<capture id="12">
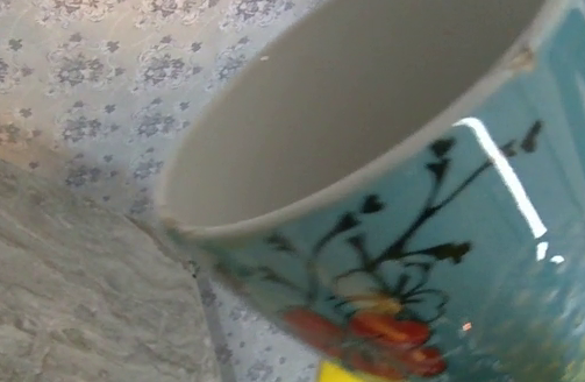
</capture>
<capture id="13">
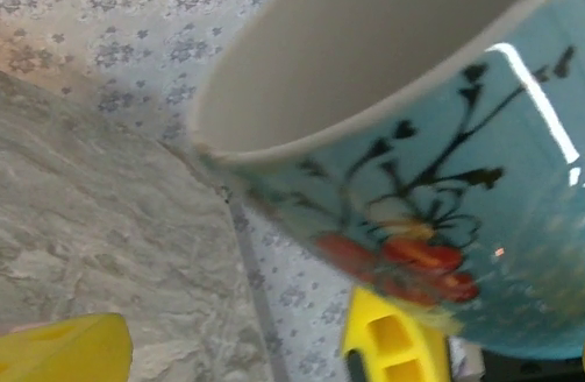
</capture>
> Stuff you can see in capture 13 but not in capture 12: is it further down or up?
Down.
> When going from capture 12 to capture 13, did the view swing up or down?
Down.
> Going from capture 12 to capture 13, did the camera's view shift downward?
Yes.
